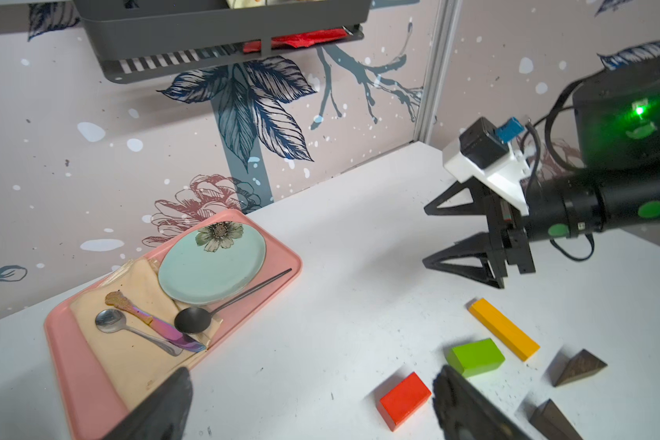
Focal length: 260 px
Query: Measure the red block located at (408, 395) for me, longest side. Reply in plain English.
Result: That's around 6.3 centimeters.
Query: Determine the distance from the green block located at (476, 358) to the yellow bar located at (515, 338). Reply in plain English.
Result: The distance is about 8.2 centimeters.
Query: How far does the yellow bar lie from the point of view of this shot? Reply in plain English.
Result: Somewhere near 38.0 centimeters.
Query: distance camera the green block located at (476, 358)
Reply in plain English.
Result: 35.0 centimeters.
